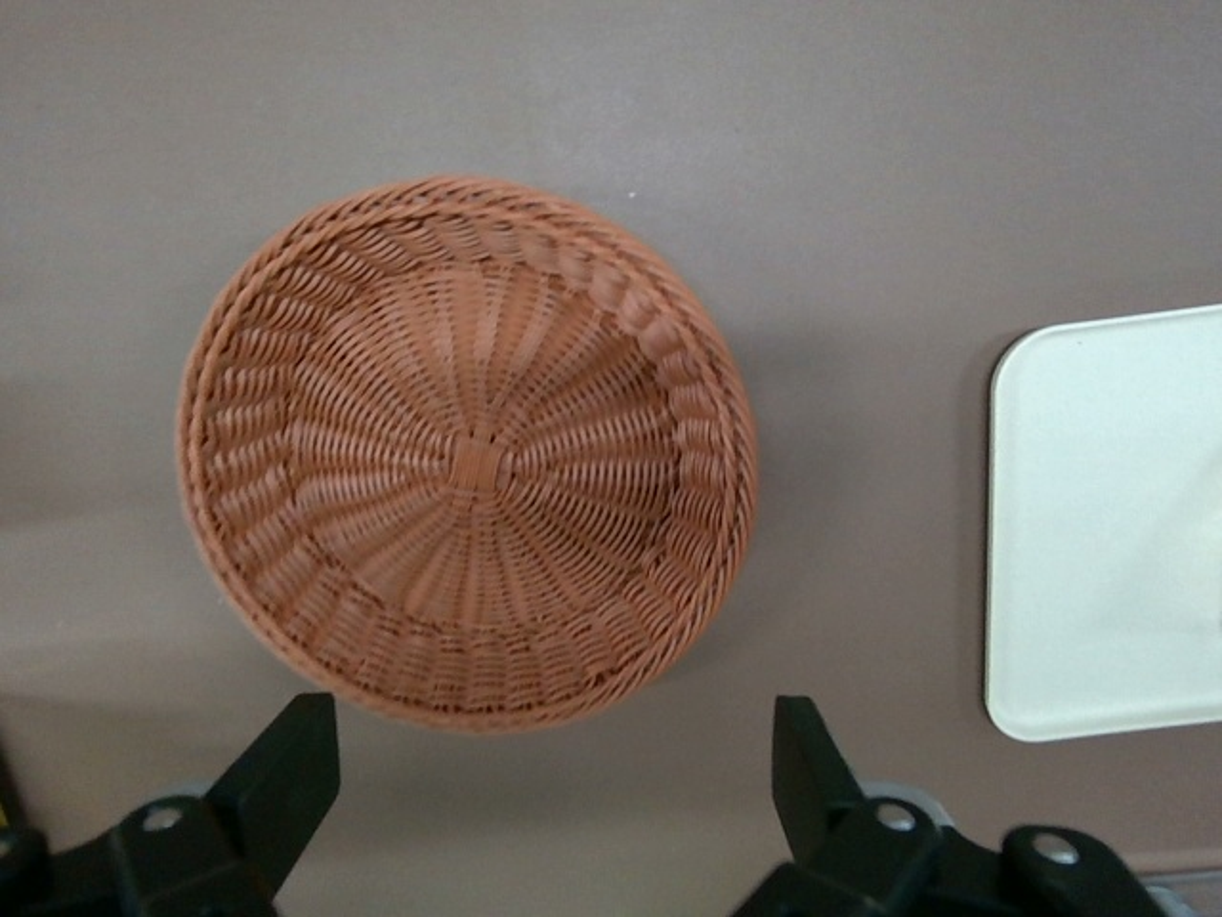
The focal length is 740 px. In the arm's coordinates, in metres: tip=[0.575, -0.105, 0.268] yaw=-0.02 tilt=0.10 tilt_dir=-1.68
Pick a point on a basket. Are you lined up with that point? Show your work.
Basket: pixel (468, 583)
Spot straight below the gripper: (594, 441)
Gap right in the picture: about -0.076 m
Gap up in the picture: about -0.087 m
Picture right, in the arm's axes = (cos(yaw), sin(yaw)) = (cos(-0.02), sin(-0.02)) = (1.000, -0.020)
Picture up, in the arm's axes = (-sin(yaw), cos(yaw)) = (0.020, 1.000)
Move = gap right * picture right + gap up * picture up = -0.076 * (1.000, -0.020) + (-0.087) * (0.020, 1.000) = (-0.078, -0.085) m
Goal = tip + move = (0.575, -0.105) + (-0.078, -0.085) = (0.497, -0.190) m
Length of the move = sqrt((-0.078)^2 + (-0.085)^2) = 0.115 m
Lined up (within 0.02 m)? 0.115 >= 0.02, so no
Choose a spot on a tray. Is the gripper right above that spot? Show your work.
Tray: pixel (1108, 516)
Spot straight below the gripper: (594, 441)
Gap right in the picture: about 0.304 m
Gap up in the picture: about -0.053 m
Picture right, in the arm's axes = (cos(yaw), sin(yaw)) = (cos(-0.02), sin(-0.02)) = (1.000, -0.020)
Picture up, in the arm's axes = (-sin(yaw), cos(yaw)) = (0.020, 1.000)
Move = gap right * picture right + gap up * picture up = 0.304 * (1.000, -0.020) + (-0.053) * (0.020, 1.000) = (0.303, -0.059) m
Goal = tip + move = (0.575, -0.105) + (0.303, -0.059) = (0.878, -0.164) m
Length of the move = sqrt(0.303^2 + (-0.059)^2) = 0.309 m
Lined up (within 0.02 m)? 0.309 >= 0.02, so no
